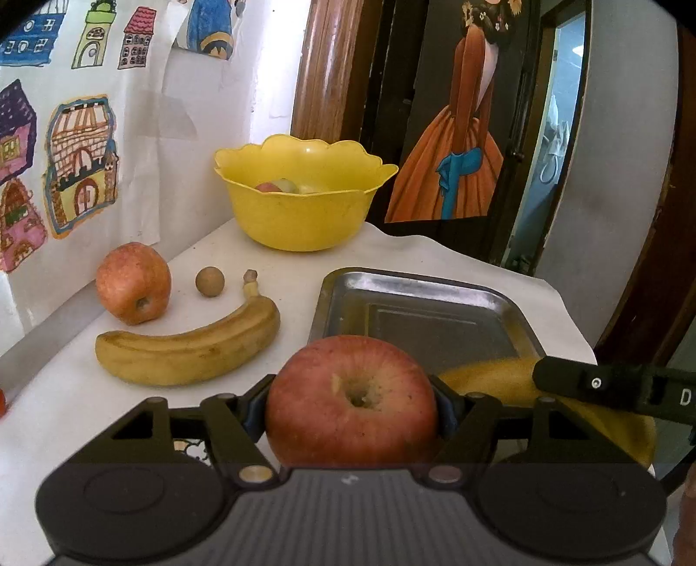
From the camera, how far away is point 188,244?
0.356 meters

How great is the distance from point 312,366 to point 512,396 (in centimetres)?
11.1

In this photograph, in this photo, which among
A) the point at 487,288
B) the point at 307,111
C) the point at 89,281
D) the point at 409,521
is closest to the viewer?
the point at 409,521

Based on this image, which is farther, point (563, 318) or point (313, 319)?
point (563, 318)

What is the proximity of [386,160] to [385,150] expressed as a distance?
28 millimetres

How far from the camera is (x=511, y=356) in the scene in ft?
0.869

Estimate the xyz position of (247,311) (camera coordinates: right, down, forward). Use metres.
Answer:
(-0.073, 0.008, 0.220)

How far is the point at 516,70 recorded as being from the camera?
32.73 inches

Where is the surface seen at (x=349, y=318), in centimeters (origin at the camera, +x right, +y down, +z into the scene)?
(0.0, 1.5, 28.0)

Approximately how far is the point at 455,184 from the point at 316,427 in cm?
97.6

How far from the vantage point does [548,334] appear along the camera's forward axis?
31.6cm

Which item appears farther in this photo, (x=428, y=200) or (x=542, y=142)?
(x=542, y=142)

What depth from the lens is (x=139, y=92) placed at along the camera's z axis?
19.8 cm

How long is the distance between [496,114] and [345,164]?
0.810 meters

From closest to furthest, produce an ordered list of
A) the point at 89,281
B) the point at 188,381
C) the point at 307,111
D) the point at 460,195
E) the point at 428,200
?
the point at 188,381 < the point at 89,281 < the point at 307,111 < the point at 428,200 < the point at 460,195

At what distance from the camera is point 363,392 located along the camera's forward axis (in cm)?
11.2

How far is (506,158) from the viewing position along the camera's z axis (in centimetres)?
106.2

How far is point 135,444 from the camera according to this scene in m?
0.062

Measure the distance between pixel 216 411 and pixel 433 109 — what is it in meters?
0.841

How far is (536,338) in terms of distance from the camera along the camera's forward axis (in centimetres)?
26.9

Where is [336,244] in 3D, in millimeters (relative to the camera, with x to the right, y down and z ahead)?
(-16, -67, 382)

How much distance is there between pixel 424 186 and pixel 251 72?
0.579 metres

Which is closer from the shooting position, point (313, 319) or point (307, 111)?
point (313, 319)
